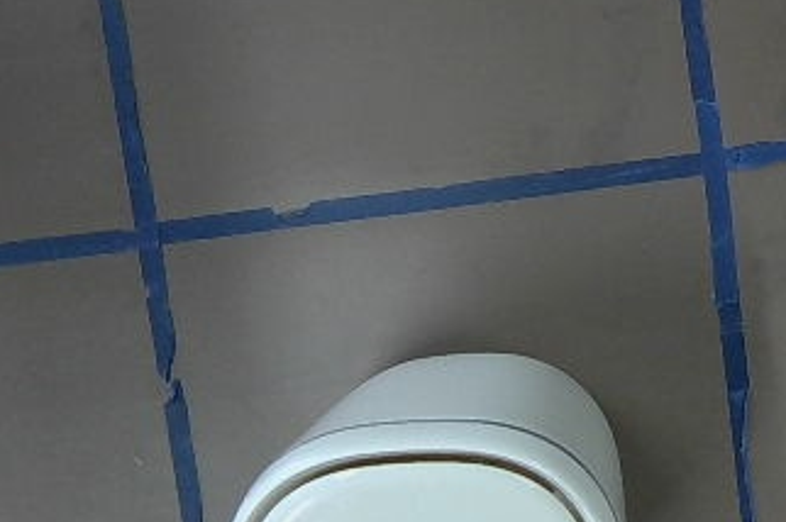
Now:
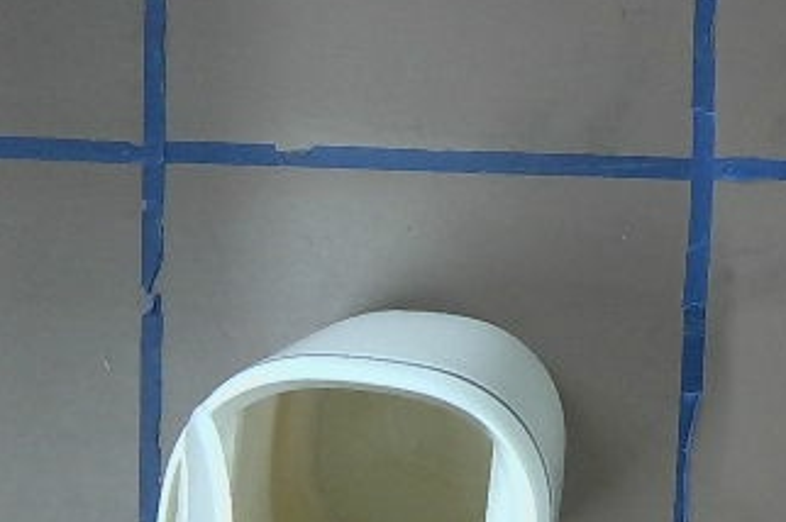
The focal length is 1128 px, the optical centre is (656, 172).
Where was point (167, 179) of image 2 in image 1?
[166, 261]
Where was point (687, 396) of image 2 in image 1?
[735, 395]
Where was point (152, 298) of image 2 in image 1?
[172, 386]
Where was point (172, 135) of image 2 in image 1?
[163, 215]
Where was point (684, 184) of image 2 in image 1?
[698, 180]
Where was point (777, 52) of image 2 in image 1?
[771, 30]
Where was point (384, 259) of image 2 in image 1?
[403, 307]
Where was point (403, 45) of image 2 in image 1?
[386, 84]
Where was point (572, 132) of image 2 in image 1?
[574, 146]
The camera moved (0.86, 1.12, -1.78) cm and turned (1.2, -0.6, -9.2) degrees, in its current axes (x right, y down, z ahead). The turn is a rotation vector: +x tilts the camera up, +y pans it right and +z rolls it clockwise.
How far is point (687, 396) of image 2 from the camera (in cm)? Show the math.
Same point in image 1: (735, 395)
Lens distortion: small
Without the rotation = (735, 395) rotated by (-1.2, 0.6, 9.2) degrees = (708, 430)
Shift in y = 430 - 396 = 34 px
Pixels from centre = 430 - 172 = 258 px
Depth = (focal length * move down - pixels from centre * move ahead) / shift = (1128 * 1.12 - 258 * (-1.78)) / 34 = (1263.36 - (-459.24)) / 34 = 1722.6 / 34 = 50.7 cm
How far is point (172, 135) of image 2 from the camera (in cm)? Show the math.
Same point in image 1: (163, 215)
Lens distortion: small
Without the rotation = (163, 215) rotated by (-1.2, 0.6, 9.2) degrees = (174, 160)
Shift in y = 160 - 135 = 25 px
Pixels from centre = 160 - 172 = -12 px
Depth = (focal length * move down - pixels from centre * move ahead) / shift = (1128 * 1.12 - (-12) * (-1.78)) / 25 = (1263.36 - 21.36) / 25 = 1242 / 25 = 49.7 cm
